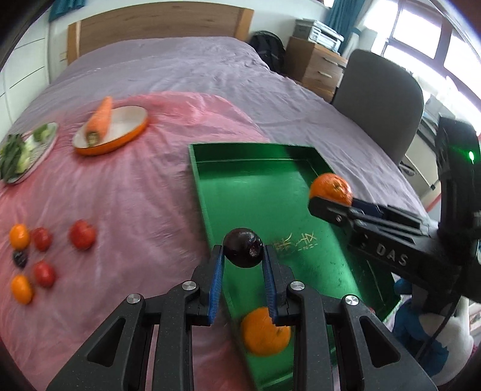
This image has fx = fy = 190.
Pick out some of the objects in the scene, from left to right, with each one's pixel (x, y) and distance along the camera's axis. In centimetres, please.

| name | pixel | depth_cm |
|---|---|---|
| orange carrot | [97, 127] | 22.7 |
| orange and white plate | [127, 122] | 28.8 |
| dark small fruit | [242, 247] | 11.1 |
| green tray | [263, 189] | 25.2 |

